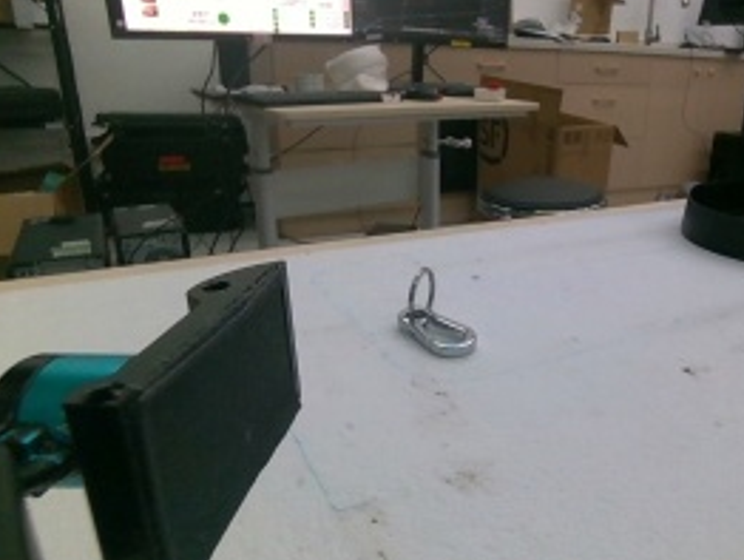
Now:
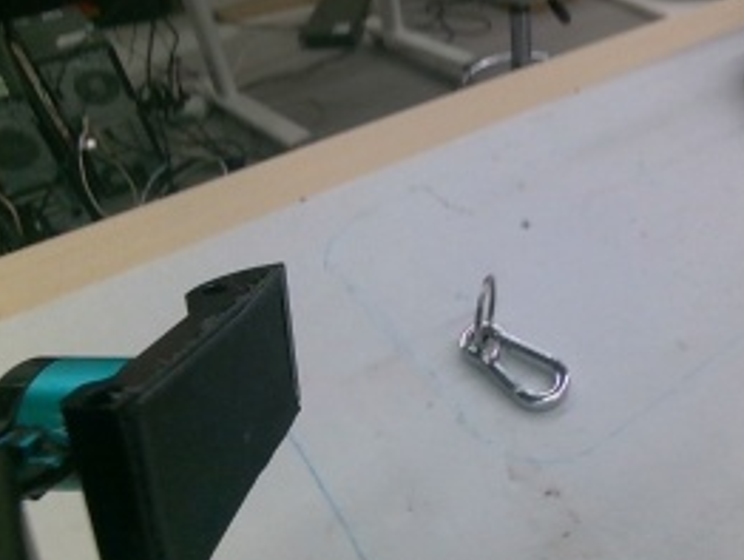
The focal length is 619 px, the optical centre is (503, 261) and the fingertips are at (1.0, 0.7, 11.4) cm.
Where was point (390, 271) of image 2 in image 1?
[360, 287]
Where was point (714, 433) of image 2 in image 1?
[583, 380]
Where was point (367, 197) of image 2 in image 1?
[357, 255]
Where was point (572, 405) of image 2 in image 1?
[473, 356]
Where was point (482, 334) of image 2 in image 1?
[415, 313]
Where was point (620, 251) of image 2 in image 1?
[544, 293]
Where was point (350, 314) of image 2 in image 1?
[321, 303]
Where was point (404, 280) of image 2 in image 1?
[369, 292]
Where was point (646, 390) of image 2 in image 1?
[536, 355]
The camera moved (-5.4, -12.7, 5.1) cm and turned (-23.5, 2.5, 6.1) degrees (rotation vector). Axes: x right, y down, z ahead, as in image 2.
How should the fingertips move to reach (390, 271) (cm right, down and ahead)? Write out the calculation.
In image 1: (360, 287)
Lens distortion: small
Without the rotation = (360, 287) rotated by (23.5, -2.5, -6.1) degrees = (310, 40)
Shift in y = 40 - 271 = -231 px
Pixels from centre = 40 - 261 = -221 px
Depth = (focal length * move down - pixels from centre * move ahead) / shift = (619 * (-12.7) - (-221) * 5.1) / (-231) = (-7861.3 - (-1127.1)) / (-231) = -6734.2 / (-231) = 29.2 cm
Right of the camera = (x - centre x) * depth / focal length = (390 - 503) * 29.2 / 619 = -5.3 cm
Down from the camera = (y - centre y) * depth / focal length = (271 - 261) * 29.2 / 619 = 0.5 cm
Offset = (right, down, depth) - fingertips = (-5.3, 0.5, 29.2) - (1.0, 0.7, 11.4) = (-6.3, -0.2, 17.8) cm
Would the fingertips close on that exact spot? no
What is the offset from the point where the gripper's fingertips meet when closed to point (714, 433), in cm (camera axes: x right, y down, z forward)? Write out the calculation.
In image 1: (583, 380)
Lens distortion: small
Without the rotation = (583, 380) rotated by (23.5, -2.5, -6.1) degrees = (554, 115)
Shift in y = 115 - 433 = -318 px
Pixels from centre = 115 - 261 = -146 px
Depth = (focal length * move down - pixels from centre * move ahead) / shift = (619 * (-12.7) - (-146) * 5.1) / (-318) = (-7861.3 - (-744.6)) / (-318) = -7116.7 / (-318) = 22.4 cm
Right of the camera = (x - centre x) * depth / focal length = (714 - 503) * 22.4 / 619 = 7.6 cm
Down from the camera = (y - centre y) * depth / focal length = (433 - 261) * 22.4 / 619 = 6.2 cm
Offset = (right, down, depth) - fingertips = (7.6, 6.2, 22.4) - (1.0, 0.7, 11.4) = (6.6, 5.5, 11.0) cm
Would the fingertips close on that exact spot? no
